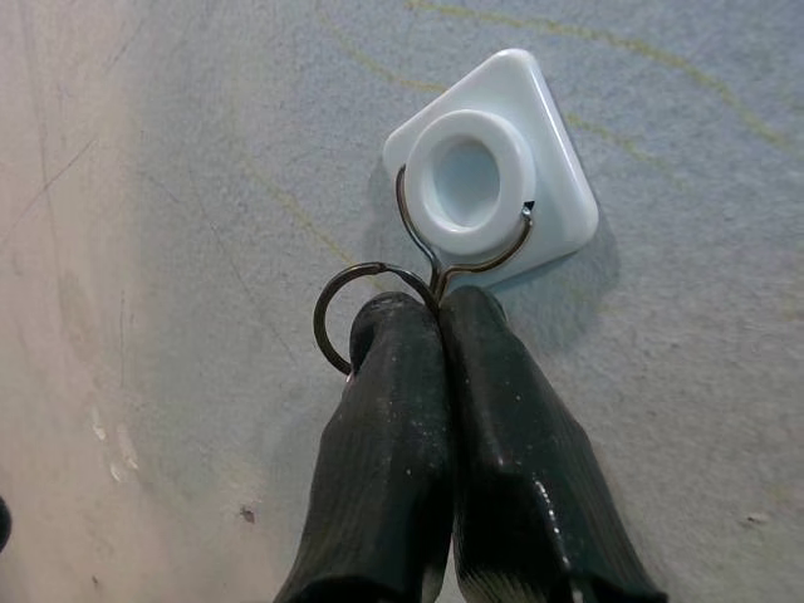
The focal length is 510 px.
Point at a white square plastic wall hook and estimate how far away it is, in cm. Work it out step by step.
Location: (486, 150)
Edges: (449, 89), (532, 268)
Size in the image = sqrt((532 - 449)^2 + (268 - 89)^2) = 197 px
Actual size ≈ 4.0 cm
Depth = focal length * actual size / size in the image = 510 * 4.0 / 197 = 10.4 cm
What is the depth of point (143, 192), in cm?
18.7
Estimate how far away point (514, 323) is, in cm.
10.9
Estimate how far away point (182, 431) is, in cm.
20.0
